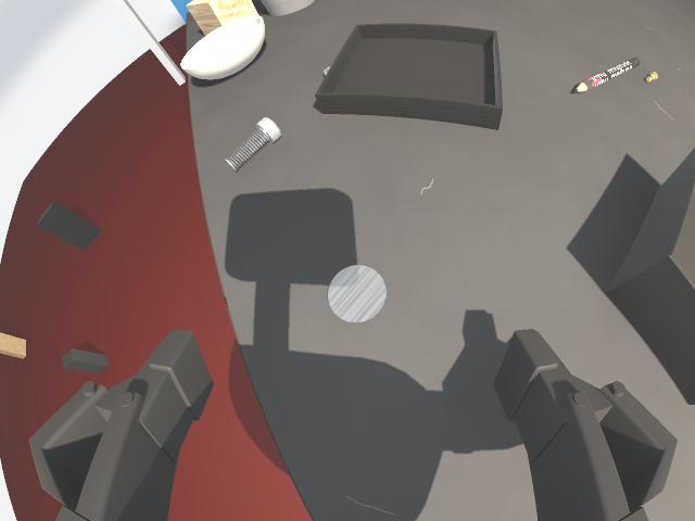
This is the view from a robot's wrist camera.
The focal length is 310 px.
Operator: Depth reading at the pencil at (607, 75)? (in inches)
Robot: About 5.1 inches.
Operator: Depth reading at the tray at (417, 73)? (in inches)
Robot: About 6.5 inches.
Operator: Depth reading at the surface at (227, 238)? (in inches)
Robot: About 6.1 inches.
Operator: Depth reading at the bowl at (224, 43)? (in inches)
Robot: About 9.0 inches.
